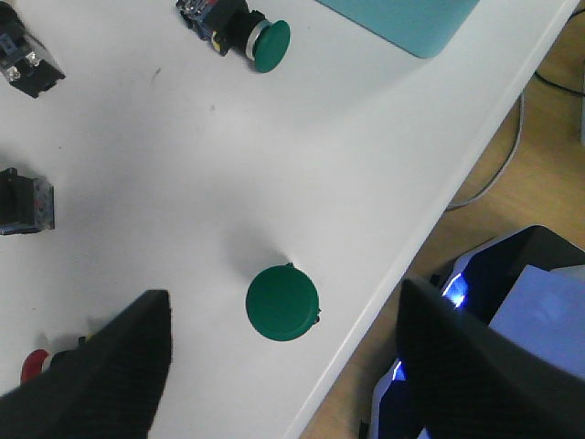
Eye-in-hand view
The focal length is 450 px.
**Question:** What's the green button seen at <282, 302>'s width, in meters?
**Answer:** Roughly 0.037 m.

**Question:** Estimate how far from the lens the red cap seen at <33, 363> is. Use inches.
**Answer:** Roughly 11.0 in.

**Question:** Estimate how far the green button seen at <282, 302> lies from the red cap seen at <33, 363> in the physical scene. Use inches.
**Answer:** Roughly 6.7 in.

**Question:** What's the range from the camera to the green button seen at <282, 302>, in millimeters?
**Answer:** Roughly 230 mm.

